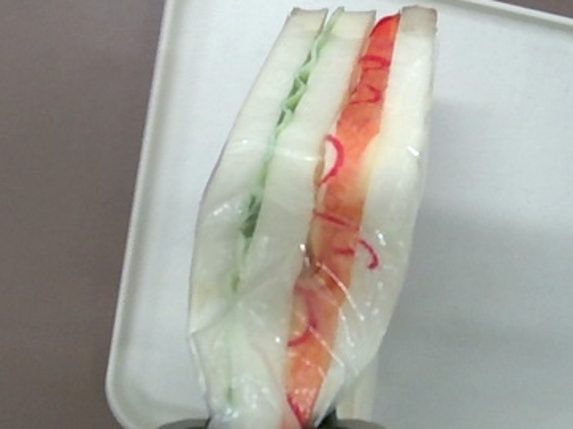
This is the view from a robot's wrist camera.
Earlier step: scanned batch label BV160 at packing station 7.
Input: depth from camera for the wrapped wedge @ x=308, y=235
Output: 14.1 cm
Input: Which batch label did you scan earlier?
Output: I scanned batch label BV160.
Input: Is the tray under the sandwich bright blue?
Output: No, the tray is white.
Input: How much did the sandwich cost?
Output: I can't tell from the picture.
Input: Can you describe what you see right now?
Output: I see a sandwich in clear wrap, with green and orange-red fillings between white bread, above a white tray on a brownish surface.
Input: Which of the point at x=332, y=118 and the point at x=523, y=394 is the camera farther from?
Output: the point at x=523, y=394
